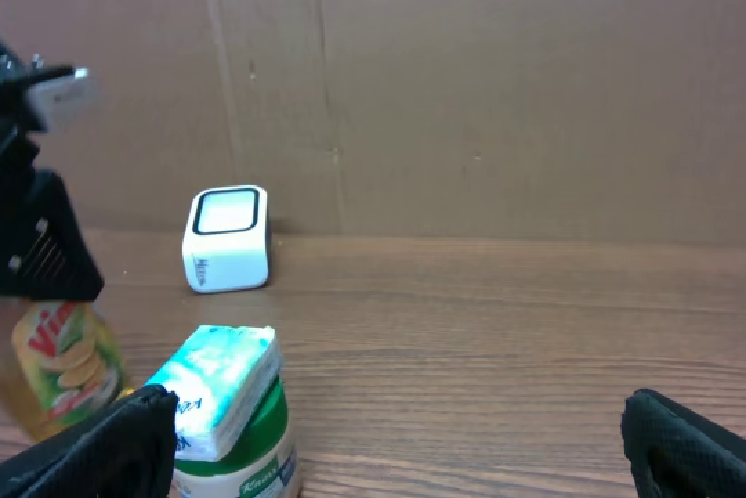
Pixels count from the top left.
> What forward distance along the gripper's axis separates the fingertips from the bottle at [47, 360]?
13.0 centimetres
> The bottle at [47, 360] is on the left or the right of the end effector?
left
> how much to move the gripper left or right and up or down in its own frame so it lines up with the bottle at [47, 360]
20.8 centimetres left; 9.3 centimetres down
